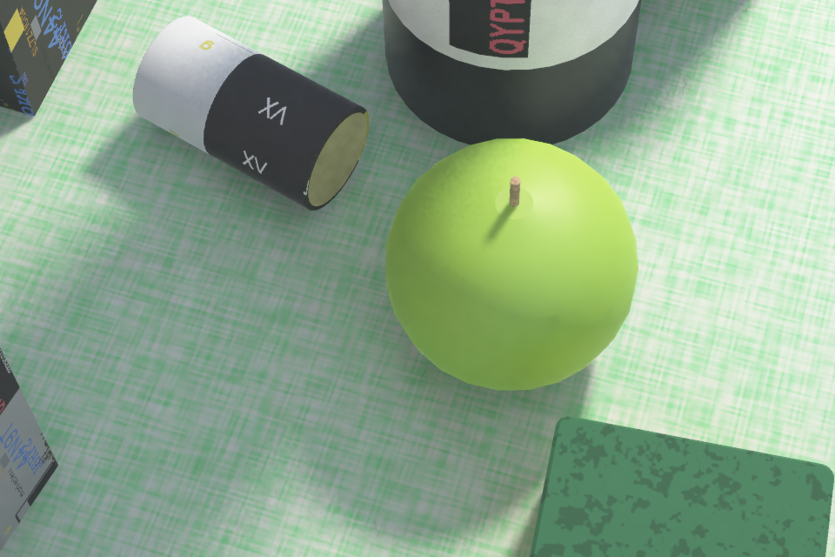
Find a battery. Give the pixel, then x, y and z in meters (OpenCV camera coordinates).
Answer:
(250, 112), at (-0.046, -0.046, 0.488)

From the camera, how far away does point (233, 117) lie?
490 millimetres

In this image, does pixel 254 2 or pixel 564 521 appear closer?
pixel 564 521

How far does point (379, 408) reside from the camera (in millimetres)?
477

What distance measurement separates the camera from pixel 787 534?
418 mm

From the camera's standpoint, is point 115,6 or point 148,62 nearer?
point 148,62

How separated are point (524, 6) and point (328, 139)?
0.067 metres

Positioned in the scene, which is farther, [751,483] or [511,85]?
[511,85]

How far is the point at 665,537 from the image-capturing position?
1.371ft

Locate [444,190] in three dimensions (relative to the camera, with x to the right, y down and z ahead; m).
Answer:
(0.007, -0.022, 0.444)

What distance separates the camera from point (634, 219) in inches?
19.88

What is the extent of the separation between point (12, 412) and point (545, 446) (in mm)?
140

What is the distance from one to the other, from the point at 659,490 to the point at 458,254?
7.6 cm

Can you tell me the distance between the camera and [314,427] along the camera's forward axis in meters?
0.474

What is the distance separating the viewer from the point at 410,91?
1.697ft

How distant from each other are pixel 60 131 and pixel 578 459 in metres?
0.196

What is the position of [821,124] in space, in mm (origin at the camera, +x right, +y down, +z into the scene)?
(120, -46, 520)

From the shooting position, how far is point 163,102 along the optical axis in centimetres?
49.9
